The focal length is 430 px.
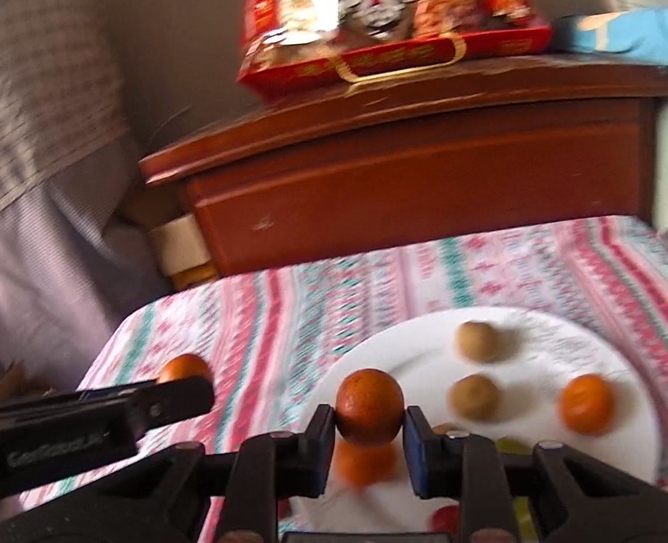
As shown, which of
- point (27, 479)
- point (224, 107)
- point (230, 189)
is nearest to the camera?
point (27, 479)

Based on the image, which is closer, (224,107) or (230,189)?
(230,189)

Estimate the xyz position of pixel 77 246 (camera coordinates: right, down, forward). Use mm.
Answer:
(-343, -42, 501)

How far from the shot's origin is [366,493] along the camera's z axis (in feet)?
0.646

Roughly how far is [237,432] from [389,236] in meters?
0.217

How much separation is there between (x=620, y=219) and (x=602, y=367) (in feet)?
0.664

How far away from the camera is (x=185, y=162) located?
1.188ft

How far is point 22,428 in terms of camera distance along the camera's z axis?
0.089 m

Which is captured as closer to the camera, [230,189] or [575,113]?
[575,113]

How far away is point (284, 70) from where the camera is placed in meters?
0.520

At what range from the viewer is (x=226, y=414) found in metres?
0.285

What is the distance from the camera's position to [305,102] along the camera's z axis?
351 millimetres

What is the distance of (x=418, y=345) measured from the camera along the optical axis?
0.282 m

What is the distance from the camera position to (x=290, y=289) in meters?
0.392

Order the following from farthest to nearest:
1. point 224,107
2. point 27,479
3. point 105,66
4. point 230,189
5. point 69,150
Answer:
1. point 224,107
2. point 105,66
3. point 69,150
4. point 230,189
5. point 27,479

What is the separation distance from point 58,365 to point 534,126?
67.3 centimetres

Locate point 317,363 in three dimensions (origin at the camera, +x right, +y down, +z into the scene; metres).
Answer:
(-0.012, 0.066, 0.307)

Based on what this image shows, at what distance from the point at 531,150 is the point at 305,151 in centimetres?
19.4

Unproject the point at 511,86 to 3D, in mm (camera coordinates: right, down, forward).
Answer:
(136, -150, 296)

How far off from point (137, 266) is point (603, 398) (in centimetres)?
56.5

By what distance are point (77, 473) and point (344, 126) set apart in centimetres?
30.1

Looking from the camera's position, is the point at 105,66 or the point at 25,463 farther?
the point at 105,66

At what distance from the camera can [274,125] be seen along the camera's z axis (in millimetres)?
338
